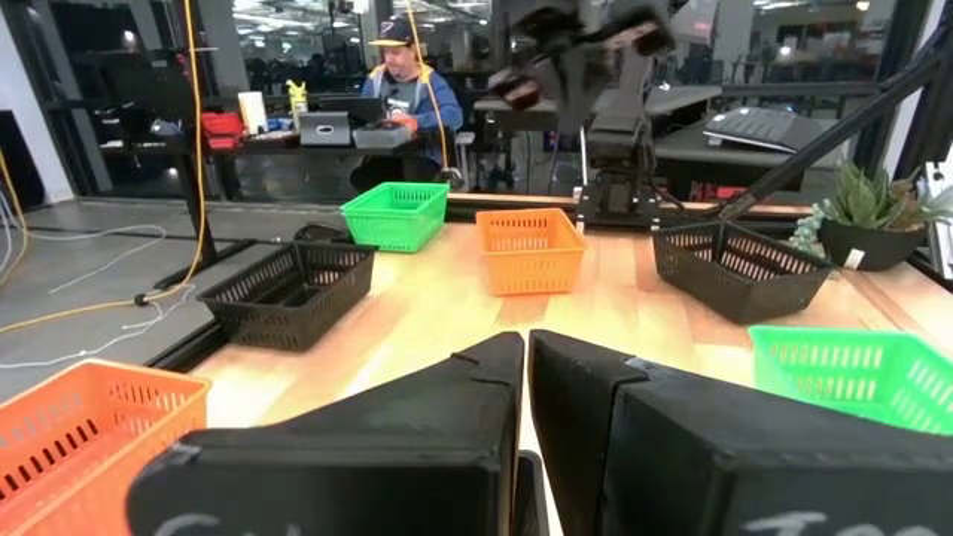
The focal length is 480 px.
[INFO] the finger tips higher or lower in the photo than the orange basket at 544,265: lower
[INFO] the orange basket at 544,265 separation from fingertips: 419 millimetres
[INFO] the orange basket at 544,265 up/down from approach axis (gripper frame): 117 millimetres down
